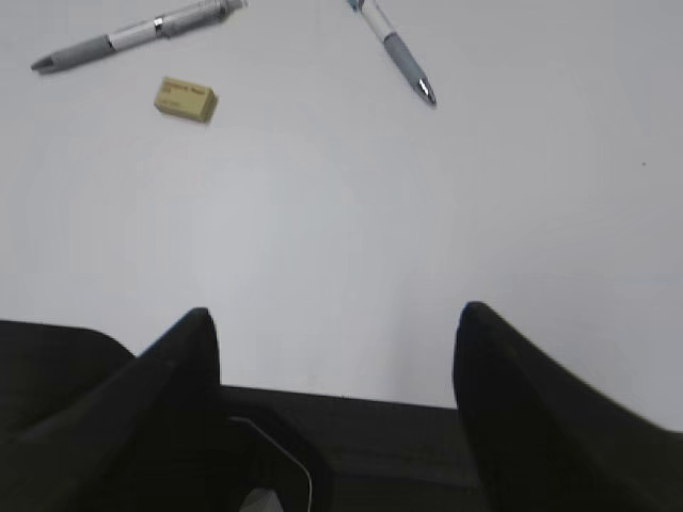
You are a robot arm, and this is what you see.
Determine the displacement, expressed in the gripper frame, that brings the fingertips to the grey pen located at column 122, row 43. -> 0.138 m left, 0.045 m up, 0.276 m forward
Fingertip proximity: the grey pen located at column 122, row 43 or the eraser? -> eraser
